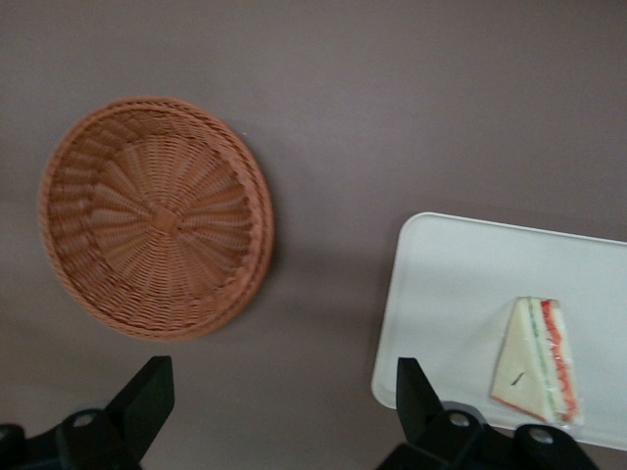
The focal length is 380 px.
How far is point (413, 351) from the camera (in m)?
0.500
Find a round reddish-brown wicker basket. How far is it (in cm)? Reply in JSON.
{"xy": [155, 210], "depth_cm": 49.0}
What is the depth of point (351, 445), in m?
0.529
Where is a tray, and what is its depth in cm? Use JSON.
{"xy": [462, 269], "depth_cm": 47.9}
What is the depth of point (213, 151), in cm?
47.0
